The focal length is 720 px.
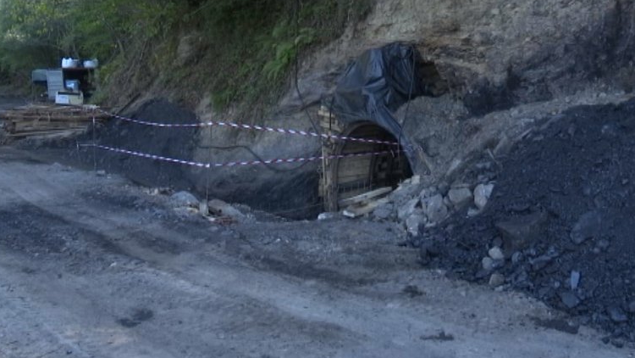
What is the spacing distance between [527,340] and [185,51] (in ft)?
50.0

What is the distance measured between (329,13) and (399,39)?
2.32 m

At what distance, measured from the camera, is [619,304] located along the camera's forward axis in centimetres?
646

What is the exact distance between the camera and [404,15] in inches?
528

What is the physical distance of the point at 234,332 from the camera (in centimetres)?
629

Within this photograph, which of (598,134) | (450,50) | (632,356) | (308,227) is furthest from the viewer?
(450,50)

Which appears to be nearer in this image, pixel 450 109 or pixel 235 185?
pixel 450 109

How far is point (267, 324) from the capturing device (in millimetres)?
6490

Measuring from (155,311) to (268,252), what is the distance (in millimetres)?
2342

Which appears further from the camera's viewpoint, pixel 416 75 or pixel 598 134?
pixel 416 75

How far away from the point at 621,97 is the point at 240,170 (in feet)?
27.2

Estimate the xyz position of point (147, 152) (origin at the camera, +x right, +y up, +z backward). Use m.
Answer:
(-4.29, 0.67, -18.26)

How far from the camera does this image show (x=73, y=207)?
1190cm

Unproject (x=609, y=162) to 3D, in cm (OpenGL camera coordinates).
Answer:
(319, 18, -795)

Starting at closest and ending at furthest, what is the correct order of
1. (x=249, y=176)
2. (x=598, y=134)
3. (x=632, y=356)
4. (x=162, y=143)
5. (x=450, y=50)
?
(x=632, y=356)
(x=598, y=134)
(x=450, y=50)
(x=249, y=176)
(x=162, y=143)

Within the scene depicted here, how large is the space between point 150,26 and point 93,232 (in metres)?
10.9

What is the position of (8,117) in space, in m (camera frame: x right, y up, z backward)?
(-9.03, 1.80, -21.11)

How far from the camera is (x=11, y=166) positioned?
16.5 meters

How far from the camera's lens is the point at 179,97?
18958mm

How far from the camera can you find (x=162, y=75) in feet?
66.5

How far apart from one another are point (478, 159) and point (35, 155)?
13281 mm

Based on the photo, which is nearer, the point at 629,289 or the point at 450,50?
the point at 629,289

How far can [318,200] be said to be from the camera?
48.3 feet
